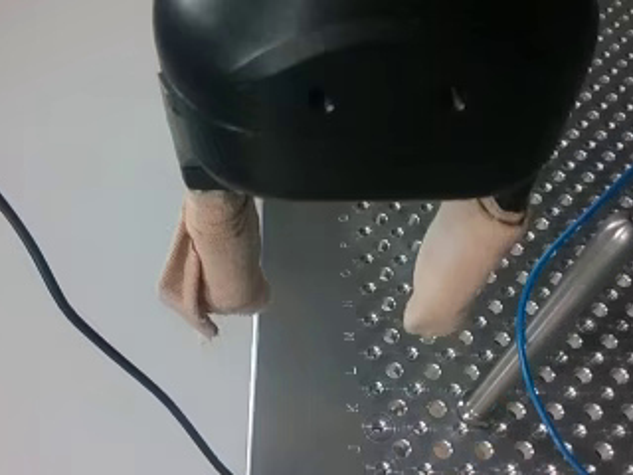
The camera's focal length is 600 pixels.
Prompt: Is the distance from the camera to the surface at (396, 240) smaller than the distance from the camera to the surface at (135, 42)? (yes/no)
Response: yes

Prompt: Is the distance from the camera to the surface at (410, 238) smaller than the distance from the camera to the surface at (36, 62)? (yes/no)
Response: yes

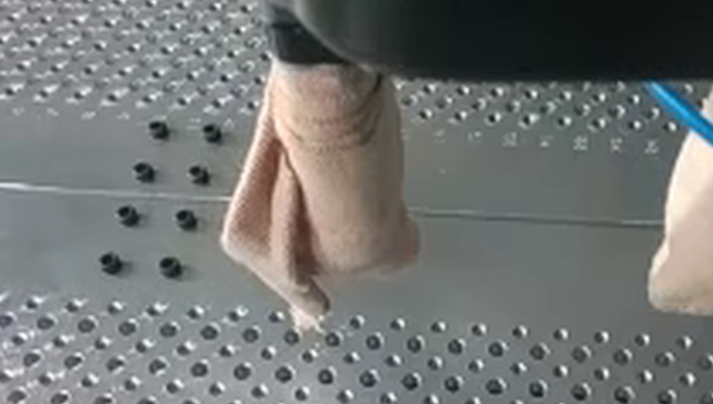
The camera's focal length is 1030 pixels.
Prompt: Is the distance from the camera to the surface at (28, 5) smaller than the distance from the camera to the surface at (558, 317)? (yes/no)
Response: no

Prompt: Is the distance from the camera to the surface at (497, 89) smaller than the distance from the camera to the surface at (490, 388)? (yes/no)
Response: no

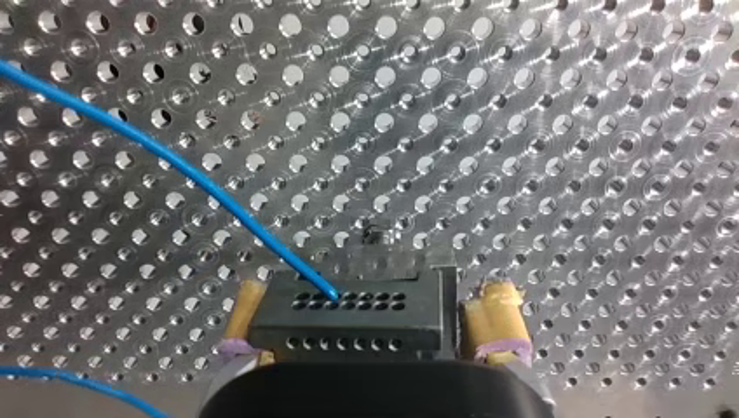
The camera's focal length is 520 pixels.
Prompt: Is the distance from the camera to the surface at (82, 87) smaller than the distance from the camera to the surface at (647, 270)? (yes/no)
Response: yes

